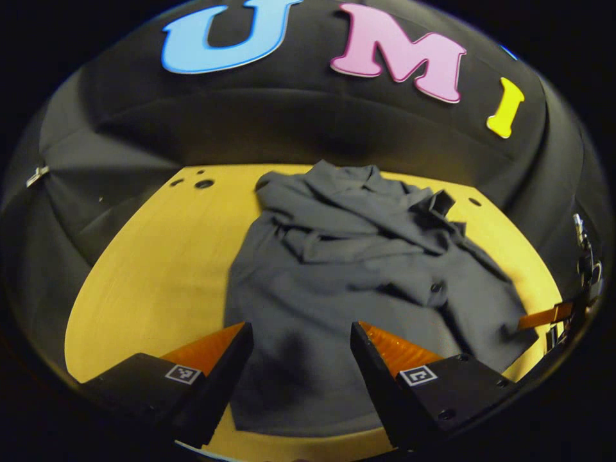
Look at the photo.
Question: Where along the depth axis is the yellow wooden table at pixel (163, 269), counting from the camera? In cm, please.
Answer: 24.4 cm.

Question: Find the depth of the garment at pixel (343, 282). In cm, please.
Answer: 23.7 cm.

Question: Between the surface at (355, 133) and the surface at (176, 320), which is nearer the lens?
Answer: The surface at (176, 320).

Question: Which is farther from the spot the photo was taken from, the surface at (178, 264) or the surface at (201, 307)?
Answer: The surface at (178, 264).

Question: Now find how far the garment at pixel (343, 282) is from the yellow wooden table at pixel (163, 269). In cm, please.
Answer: 25.5 cm.

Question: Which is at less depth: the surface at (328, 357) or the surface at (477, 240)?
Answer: The surface at (328, 357).

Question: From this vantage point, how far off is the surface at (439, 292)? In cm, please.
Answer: 21.2 cm.

